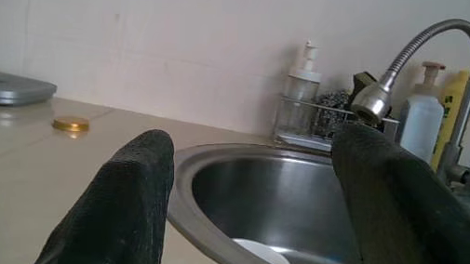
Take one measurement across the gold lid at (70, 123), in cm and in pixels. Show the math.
Actual size ≈ 4.9 cm
Edge pixels: (52, 123), (88, 123)
Size in the image = 88 − 52 = 36 px
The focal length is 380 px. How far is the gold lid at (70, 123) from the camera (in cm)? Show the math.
Depth = focal length × actual size ÷ size in the image = 380 × 4.9 ÷ 36 = 51.7 cm
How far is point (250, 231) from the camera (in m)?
0.581
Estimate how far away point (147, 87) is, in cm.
73.6
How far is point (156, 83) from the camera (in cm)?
73.4
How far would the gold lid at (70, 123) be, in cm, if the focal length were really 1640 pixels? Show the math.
Depth = focal length × actual size ÷ size in the image = 1640 × 4.9 ÷ 36 = 223.2 cm
